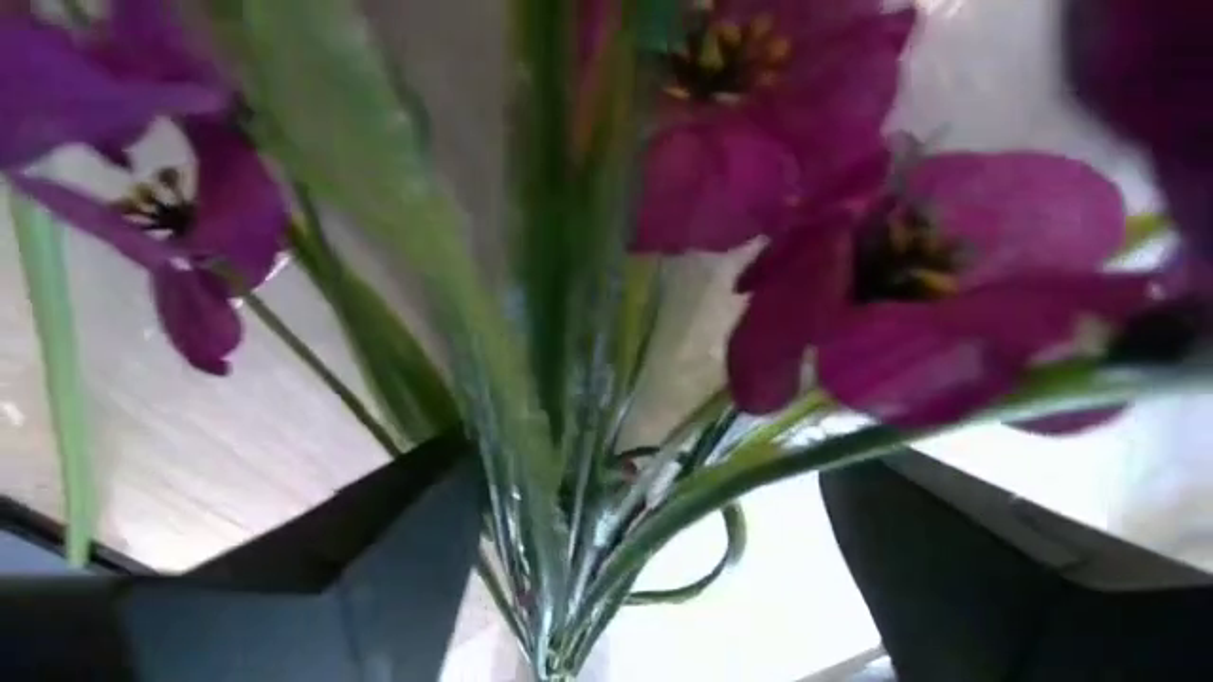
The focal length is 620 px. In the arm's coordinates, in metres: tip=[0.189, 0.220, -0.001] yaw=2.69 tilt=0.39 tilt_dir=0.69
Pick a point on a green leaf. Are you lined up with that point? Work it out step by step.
Green leaf: pixel (40, 235)
Where the gripper would land: (663, 443)
Gap right in the image ≈ -0.107 m
Gap up in the image ≈ 0.032 m
Image right, in the arm's axes = (cos(yaw), sin(yaw)) = (cos(2.69), sin(2.69)) = (-0.900, 0.436)
Image up, in the arm's axes = (-sin(yaw), cos(yaw)) = (-0.436, -0.900)
Move = gap right × image right + gap up × image up = -0.107 × (-0.900, 0.436) + 0.032 × (-0.436, -0.900) = (0.082, -0.075) m
Target = tip + move = (0.189, 0.220) + (0.082, -0.075) = (0.271, 0.145) m
Distance to move = √(0.082² + (-0.075)²) = 0.111 m
Lined up (within 0.02 m)? 0.111 ≥ 0.02, so no
